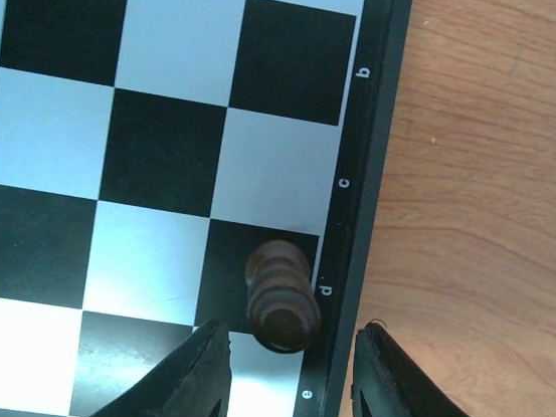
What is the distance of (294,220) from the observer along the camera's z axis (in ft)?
0.373

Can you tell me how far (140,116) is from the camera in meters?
0.111

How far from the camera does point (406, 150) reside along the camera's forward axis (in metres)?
0.129

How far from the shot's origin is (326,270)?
0.115m

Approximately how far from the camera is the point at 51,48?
109mm

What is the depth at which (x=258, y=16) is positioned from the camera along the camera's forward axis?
4.31 inches

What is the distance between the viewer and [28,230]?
0.367ft

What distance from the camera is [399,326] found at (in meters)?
0.134

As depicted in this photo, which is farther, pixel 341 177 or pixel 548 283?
pixel 548 283

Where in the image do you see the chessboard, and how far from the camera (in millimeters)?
(172, 146), 111 millimeters

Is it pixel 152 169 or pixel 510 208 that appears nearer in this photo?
pixel 152 169

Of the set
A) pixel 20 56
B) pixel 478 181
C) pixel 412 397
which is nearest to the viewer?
pixel 412 397

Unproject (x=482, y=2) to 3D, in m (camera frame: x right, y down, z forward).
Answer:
(0.068, -0.068, 0.126)

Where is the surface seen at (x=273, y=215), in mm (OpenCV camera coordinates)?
(-1, 2, 113)

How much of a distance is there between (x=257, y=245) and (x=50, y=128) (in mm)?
66

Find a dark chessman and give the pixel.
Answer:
(283,299)

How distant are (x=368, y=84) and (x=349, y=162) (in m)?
0.023

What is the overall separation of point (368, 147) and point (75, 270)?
90 mm

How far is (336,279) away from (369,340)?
0.036 meters
